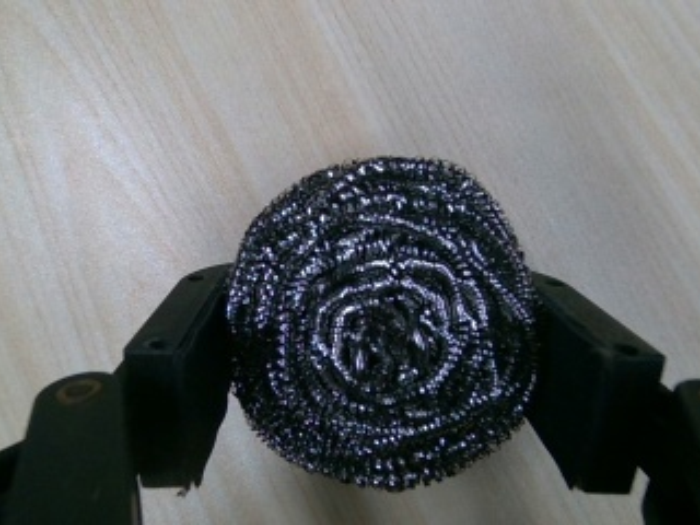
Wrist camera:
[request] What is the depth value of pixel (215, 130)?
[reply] 11.7 cm
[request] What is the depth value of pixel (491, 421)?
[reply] 7.9 cm
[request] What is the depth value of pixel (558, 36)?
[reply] 11.9 cm
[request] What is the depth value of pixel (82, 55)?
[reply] 11.7 cm
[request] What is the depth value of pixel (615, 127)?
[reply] 11.8 cm
